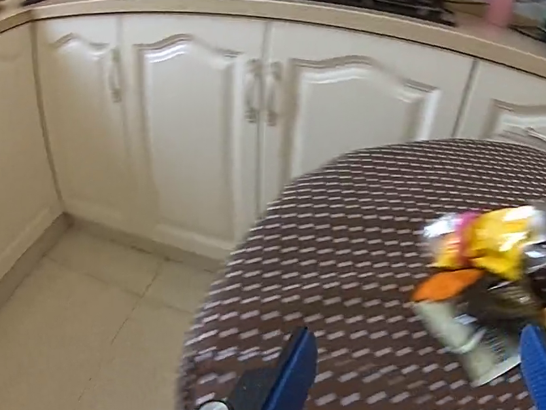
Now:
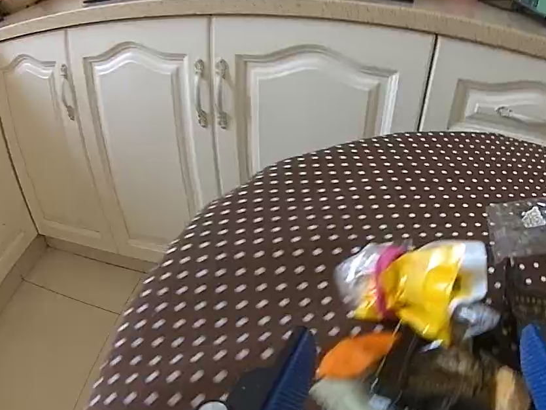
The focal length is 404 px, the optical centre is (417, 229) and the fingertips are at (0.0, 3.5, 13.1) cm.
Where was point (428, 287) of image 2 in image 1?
[504, 236]
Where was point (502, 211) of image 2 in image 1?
[541, 204]
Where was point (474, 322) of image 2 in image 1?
[542, 260]
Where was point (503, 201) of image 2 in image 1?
[540, 198]
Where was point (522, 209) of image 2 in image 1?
out of view
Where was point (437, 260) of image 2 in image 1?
[512, 216]
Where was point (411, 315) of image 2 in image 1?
[486, 260]
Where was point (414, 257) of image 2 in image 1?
[492, 215]
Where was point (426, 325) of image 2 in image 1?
[499, 266]
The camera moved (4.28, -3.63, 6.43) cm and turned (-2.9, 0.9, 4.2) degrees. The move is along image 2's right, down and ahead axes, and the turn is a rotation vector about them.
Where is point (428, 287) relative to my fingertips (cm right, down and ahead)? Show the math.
In image 1: (504, 236)
Lens distortion: small
Corrected for the turn = (504, 236) rotated by (2.9, -0.9, -4.2) degrees = (497, 209)
Disparity in y = 209 − 287 = -78 px
Pixels from centre = 209 − 229 = -20 px
Depth = (focal length × move down − pixels from centre × move ahead) / disparity = (404 × (-3.63) − (-20) × 6.43) / (-78) = (-1466.52 − (-128.6)) / (-78) = -1337.92 / (-78) = 17.2 cm
Right of the camera = (x − centre x) × depth / focal length = (428 − 417) × 17.2 / 404 = 0.5 cm
Down from the camera = (y − centre y) × depth / focal length = (287 − 229) × 17.2 / 404 = 2.5 cm
Offset = (right, down, depth) − fingertips = (0.5, 2.5, 17.2) − (0.0, 3.5, 13.1) = (0.5, -1.0, 4.1) cm
Would closing now pinch that exact spot? no
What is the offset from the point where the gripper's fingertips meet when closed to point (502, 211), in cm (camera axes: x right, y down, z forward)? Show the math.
In image 1: (541, 204)
Lens distortion: small
Corrected for the turn = (541, 204) rotated by (2.9, -0.9, -4.2) degrees = (532, 175)
Disparity in y = 175 − 211 = -36 px
Pixels from centre = 175 − 229 = -54 px
Depth = (focal length × move down − pixels from centre × move ahead) / disparity = (404 × (-3.63) − (-54) × 6.43) / (-36) = (-1466.52 − (-347.22)) / (-36) = -1119.3 / (-36) = 31.1 cm
Right of the camera ≈ 6.7 cm
Down from the camera ≈ -1.4 cm
Offset = (right, down, depth) − fingertips = (6.7, -1.4, 31.1) − (0.0, 3.5, 13.1) = (6.7, -4.9, 18.0) cm
Would closing now pinch that exact spot? no
